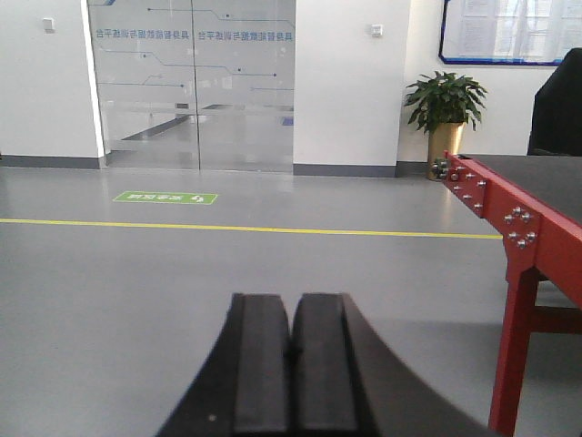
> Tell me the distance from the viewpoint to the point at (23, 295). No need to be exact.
around 195 centimeters
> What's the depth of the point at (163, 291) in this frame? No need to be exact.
around 199 centimeters
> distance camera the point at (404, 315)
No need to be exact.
around 184 centimeters
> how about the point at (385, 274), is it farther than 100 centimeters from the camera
yes
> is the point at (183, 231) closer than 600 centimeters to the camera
yes
